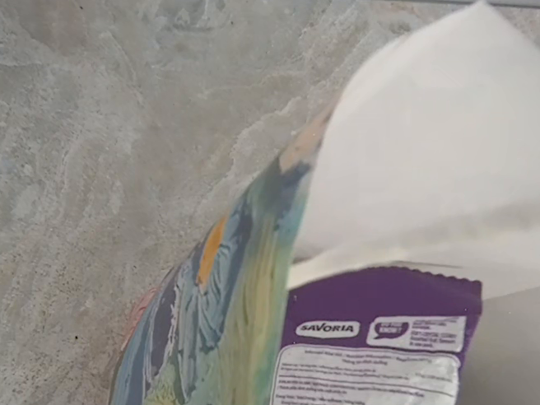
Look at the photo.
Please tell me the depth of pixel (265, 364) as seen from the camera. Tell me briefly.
Estimated at 3.0 in.
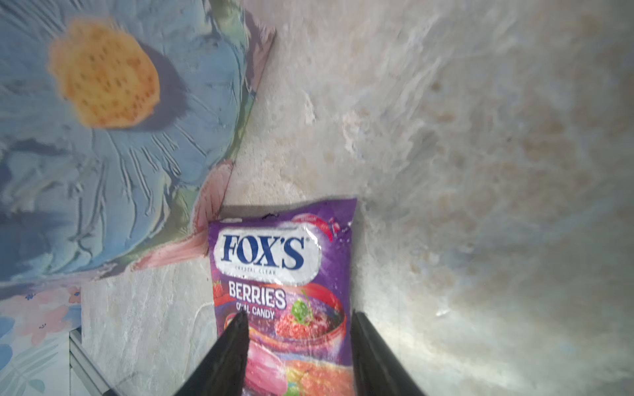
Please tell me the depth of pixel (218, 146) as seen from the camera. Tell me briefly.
Estimated at 6.3 in.
